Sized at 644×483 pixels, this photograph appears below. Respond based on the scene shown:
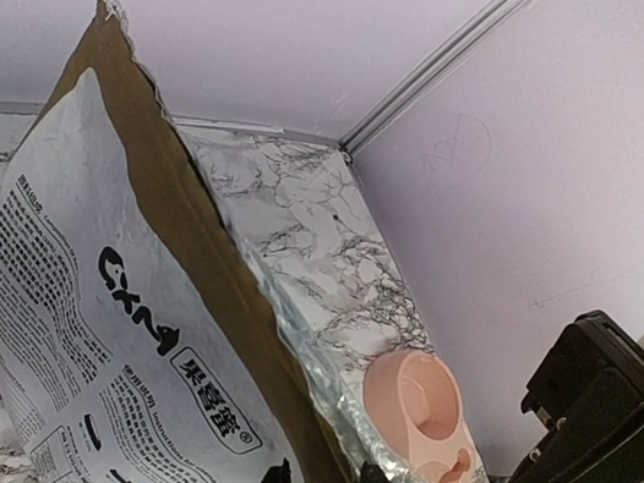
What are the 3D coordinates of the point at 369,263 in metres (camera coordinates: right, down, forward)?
(0.076, 0.035, 0.663)

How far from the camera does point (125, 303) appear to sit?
0.432ft

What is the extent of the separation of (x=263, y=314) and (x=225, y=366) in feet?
0.096

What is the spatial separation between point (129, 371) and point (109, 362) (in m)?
0.012

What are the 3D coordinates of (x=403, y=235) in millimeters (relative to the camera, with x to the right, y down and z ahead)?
(154, -12, 773)

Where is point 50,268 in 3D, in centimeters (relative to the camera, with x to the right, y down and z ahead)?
(-11.8, 1.0, 15.3)

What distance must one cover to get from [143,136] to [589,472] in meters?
0.167

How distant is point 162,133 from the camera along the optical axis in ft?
0.357

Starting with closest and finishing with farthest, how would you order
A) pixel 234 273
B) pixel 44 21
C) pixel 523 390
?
pixel 234 273 → pixel 44 21 → pixel 523 390

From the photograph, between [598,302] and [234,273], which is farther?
[598,302]

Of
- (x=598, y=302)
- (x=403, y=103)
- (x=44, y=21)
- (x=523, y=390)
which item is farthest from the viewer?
(x=403, y=103)

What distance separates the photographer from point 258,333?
0.101 m

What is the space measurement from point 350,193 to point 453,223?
0.622 feet

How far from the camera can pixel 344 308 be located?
0.574 meters

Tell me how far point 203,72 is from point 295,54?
0.460ft

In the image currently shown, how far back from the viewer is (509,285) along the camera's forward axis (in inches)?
24.75

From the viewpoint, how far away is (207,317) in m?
0.113

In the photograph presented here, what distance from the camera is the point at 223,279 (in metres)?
0.105

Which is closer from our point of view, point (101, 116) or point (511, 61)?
point (101, 116)

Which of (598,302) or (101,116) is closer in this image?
(101,116)

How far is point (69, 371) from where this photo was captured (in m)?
0.162

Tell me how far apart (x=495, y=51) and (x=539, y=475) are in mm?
705

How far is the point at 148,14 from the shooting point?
415mm
